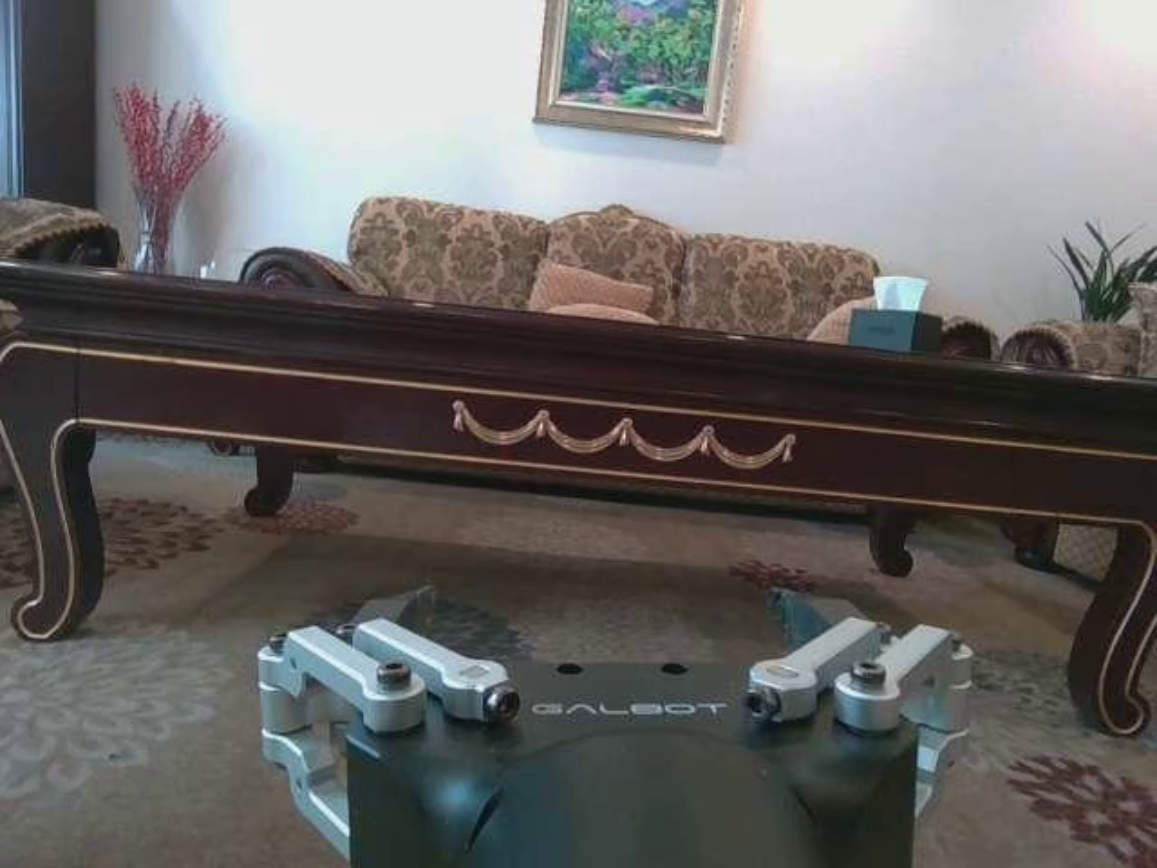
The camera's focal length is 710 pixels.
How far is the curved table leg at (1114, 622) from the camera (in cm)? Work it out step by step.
Physical size ≈ 29.5 cm
Edges: (1107, 730), (1121, 528)
Apparent size = sqrt((1121 - 1107)^2 + (730 - 528)^2) = 202 px
Distance from the camera = focal length * physical size / apparent size = 710 * 29.5 / 202 = 103.7 cm
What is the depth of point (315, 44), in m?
2.915
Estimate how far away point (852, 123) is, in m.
2.958
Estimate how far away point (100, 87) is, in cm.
293.4
